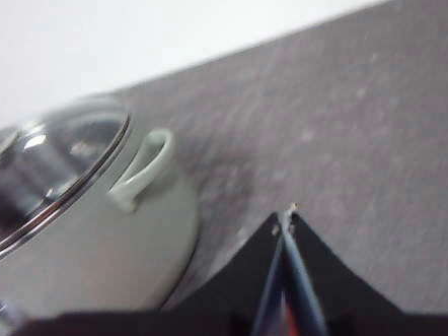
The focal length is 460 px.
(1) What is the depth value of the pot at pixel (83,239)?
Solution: Looks like 31.6 centimetres.
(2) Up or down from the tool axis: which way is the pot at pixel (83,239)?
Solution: Shift down.
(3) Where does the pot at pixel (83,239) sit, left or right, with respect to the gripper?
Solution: The answer is left.
